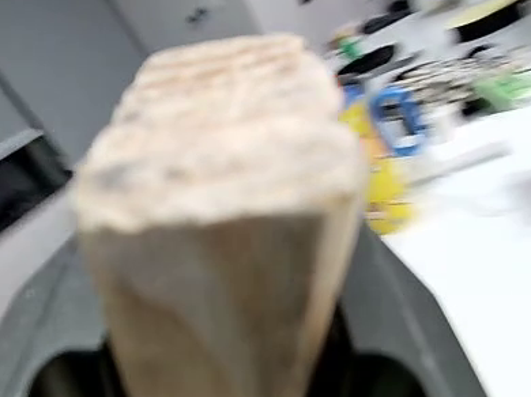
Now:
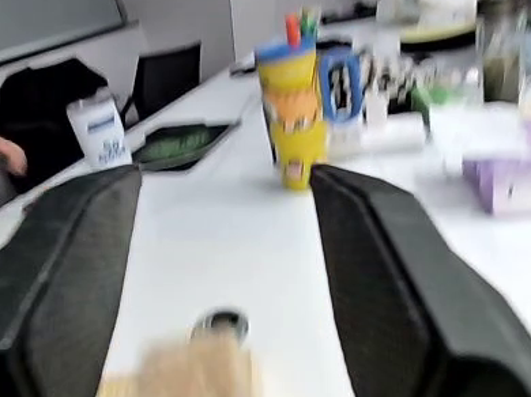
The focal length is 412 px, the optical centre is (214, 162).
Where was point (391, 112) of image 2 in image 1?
[463, 113]
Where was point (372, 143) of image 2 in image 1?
[449, 161]
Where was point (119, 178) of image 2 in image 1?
on the gripper
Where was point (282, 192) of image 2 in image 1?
hidden
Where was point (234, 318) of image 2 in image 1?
out of view
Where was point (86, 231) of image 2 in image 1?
on the gripper
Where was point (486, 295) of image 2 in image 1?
on the gripper
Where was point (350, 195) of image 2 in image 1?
on the gripper
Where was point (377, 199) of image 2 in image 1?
on the gripper
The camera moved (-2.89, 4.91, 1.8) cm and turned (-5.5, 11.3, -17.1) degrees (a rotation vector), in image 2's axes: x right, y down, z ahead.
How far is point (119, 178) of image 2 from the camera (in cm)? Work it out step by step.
In image 1: it moves with the camera, so can't triangulate
Estimated depth ≈ 8.6 cm
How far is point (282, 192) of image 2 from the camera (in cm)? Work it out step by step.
In image 1: hidden, so can't triangulate
Estimated depth ≈ 62.1 cm
